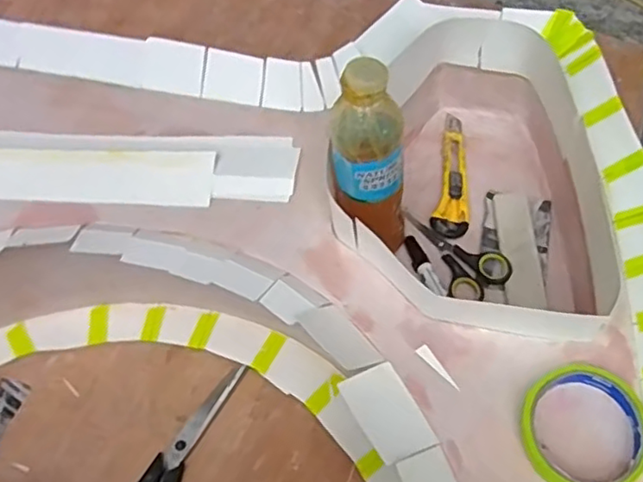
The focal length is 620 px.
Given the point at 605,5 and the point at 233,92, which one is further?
the point at 605,5

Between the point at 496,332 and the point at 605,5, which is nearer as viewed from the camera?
the point at 496,332

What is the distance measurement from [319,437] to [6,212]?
341 mm

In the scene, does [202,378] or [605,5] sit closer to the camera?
[202,378]

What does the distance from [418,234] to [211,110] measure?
0.246 metres

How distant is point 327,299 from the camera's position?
0.507m

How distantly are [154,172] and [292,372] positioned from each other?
0.228 metres

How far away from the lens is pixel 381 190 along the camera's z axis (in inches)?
20.32

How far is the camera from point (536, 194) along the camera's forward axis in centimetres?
62.7

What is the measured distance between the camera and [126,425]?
618 millimetres

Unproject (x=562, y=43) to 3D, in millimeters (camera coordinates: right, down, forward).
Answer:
(259, -213, 633)

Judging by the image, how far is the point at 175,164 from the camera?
0.600 metres

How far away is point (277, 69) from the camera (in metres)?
0.634

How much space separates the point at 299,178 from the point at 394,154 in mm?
114

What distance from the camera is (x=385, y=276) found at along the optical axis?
1.668 ft

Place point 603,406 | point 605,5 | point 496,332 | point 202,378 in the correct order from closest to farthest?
point 603,406, point 496,332, point 202,378, point 605,5

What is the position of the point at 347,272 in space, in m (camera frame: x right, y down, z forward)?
(0.023, 0.026, 0.521)

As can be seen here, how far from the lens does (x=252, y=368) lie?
624 millimetres

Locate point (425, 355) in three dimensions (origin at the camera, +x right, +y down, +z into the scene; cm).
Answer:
(8.1, 8.9, 47.0)

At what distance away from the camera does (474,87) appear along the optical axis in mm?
705

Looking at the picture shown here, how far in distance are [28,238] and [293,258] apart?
0.212m

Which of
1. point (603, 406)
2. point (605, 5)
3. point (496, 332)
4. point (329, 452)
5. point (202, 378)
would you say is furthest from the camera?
point (605, 5)

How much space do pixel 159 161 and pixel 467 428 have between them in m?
0.370
